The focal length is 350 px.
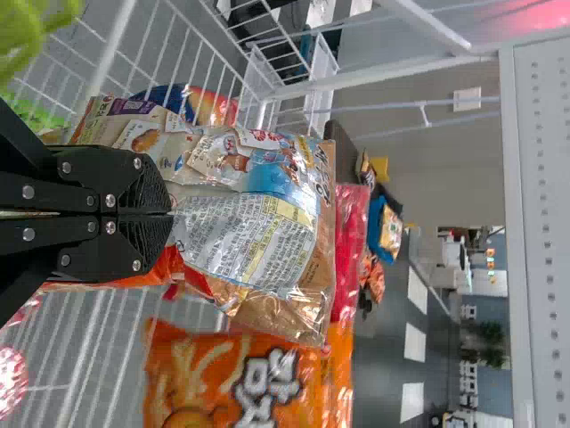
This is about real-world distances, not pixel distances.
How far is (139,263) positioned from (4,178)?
68 millimetres

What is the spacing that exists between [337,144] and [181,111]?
94.4 centimetres

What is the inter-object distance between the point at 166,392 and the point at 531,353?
34.5 cm

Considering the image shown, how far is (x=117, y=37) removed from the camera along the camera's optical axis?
0.351 meters

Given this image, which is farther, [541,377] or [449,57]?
[449,57]

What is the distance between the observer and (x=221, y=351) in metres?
0.360

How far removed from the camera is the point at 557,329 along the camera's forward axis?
0.990 ft

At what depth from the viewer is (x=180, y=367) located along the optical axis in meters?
0.357

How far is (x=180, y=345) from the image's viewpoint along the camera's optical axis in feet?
1.216

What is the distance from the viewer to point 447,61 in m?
0.447

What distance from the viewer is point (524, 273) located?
12.86 inches

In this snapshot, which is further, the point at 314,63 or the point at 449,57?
the point at 314,63

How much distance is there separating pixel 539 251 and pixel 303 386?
26.0cm

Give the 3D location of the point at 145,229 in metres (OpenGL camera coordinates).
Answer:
(-0.064, -0.008, -0.157)

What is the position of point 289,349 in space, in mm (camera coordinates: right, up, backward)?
(1, -139, -354)

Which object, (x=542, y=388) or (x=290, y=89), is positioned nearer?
(x=542, y=388)

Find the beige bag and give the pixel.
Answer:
(257,215)

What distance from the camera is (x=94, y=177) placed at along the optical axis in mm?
127
